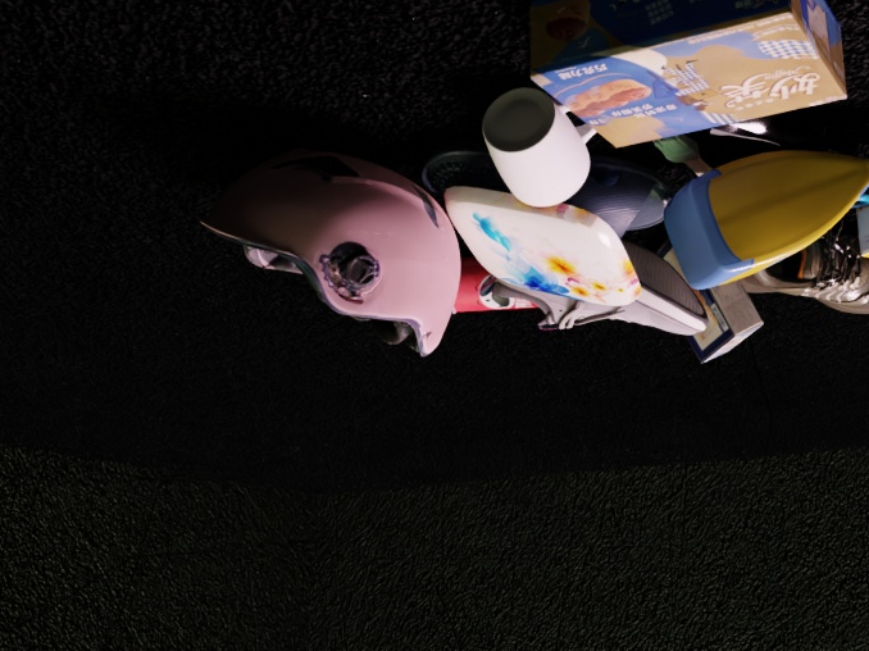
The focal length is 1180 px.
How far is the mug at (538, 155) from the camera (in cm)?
105.7
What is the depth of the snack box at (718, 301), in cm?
139.7
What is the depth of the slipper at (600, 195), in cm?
117.6
